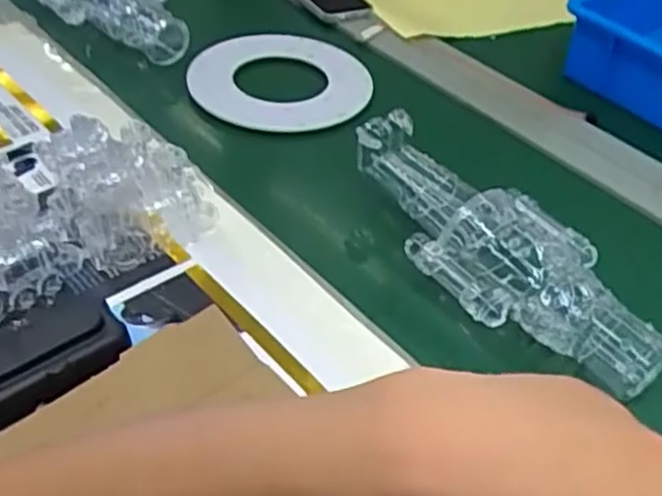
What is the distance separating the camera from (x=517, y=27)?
97.6 cm

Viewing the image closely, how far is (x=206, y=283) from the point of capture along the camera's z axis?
570 mm

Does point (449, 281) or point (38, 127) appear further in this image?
point (38, 127)

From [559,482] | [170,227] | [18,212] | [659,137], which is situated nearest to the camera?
[559,482]

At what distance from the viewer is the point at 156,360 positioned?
49.8 centimetres

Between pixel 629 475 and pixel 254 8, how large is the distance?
3.112ft

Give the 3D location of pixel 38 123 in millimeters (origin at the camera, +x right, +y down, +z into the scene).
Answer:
(-274, -117, 702)

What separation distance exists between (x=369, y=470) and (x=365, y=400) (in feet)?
0.111

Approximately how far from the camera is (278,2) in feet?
3.395

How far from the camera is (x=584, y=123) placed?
0.771m

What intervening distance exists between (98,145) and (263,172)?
0.268 m

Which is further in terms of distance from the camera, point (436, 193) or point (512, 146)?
point (512, 146)

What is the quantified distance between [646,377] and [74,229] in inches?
16.85

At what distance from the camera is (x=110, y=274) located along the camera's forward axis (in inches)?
22.27

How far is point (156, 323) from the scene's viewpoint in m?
0.531

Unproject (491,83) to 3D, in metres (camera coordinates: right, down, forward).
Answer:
(0.184, -0.188, 0.835)

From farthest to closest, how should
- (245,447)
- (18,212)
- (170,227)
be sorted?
(170,227) > (18,212) > (245,447)

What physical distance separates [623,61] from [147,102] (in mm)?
507

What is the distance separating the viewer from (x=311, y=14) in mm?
936

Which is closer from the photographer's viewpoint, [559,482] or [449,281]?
[559,482]

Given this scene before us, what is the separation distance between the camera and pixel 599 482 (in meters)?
0.243

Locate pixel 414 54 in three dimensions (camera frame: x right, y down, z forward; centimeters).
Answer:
(10.0, -23.1, 87.8)

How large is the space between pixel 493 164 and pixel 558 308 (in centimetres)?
21.8
